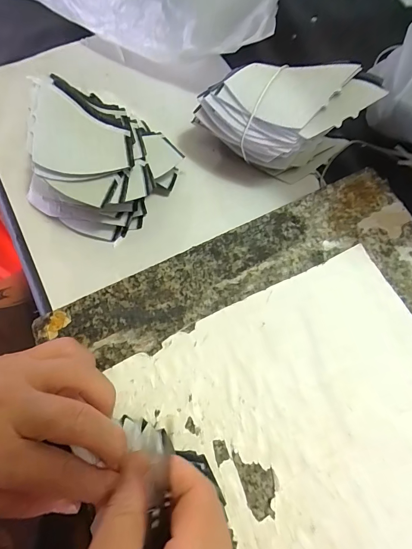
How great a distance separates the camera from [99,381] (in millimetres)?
208

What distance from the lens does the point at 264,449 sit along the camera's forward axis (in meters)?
0.221

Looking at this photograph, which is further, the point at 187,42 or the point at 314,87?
the point at 187,42

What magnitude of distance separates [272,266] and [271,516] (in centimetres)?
16.3

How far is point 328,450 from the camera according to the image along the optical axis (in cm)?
22.0

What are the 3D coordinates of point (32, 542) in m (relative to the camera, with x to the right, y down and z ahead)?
(-0.146, 0.225, 0.288)

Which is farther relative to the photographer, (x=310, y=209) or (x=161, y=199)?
(x=161, y=199)

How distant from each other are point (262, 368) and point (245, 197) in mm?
164

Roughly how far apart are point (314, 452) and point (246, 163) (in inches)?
9.80

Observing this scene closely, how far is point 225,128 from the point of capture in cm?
27.7

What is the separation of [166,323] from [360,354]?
0.139 meters

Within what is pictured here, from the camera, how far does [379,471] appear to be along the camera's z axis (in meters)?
0.215

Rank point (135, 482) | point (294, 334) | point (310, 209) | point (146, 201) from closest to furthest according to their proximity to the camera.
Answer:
point (135, 482), point (294, 334), point (310, 209), point (146, 201)

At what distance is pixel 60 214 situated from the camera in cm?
30.0

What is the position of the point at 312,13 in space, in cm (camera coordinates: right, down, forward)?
(12.0, -29.4, 38.5)

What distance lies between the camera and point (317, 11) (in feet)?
1.266

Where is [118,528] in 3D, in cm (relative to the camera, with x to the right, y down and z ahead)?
(-4.0, 11.7, 15.8)

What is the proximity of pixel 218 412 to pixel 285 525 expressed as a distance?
0.245 feet

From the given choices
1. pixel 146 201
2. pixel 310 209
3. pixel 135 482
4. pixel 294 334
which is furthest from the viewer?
pixel 146 201

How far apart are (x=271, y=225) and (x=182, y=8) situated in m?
0.215

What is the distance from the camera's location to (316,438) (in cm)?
22.2

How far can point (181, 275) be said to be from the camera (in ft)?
0.860
